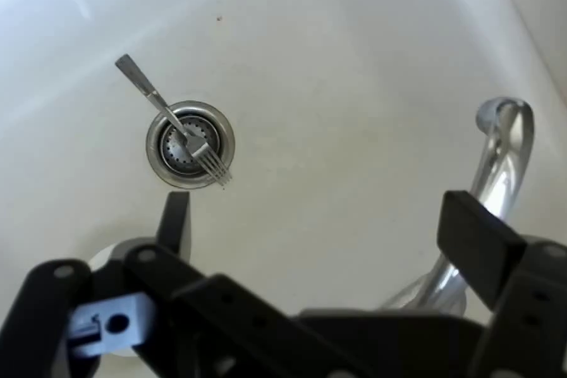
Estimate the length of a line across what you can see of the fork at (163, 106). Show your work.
True size ~ 20.6 cm
Opposite edges: (122, 56), (227, 182)
Apparent size = sqrt((227 - 122)**2 + (182 - 56)**2) = 164 px
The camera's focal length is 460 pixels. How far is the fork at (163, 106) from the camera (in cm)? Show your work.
Depth = focal length * true size / apparent size = 460 * 20.6 / 164 = 57.8 cm
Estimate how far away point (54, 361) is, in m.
0.08
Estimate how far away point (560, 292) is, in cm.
9.3
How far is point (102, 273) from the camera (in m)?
0.12
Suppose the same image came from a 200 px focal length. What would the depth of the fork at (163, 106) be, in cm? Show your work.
Depth = focal length * true size / apparent size = 200 * 20.6 / 164 = 25.1 cm
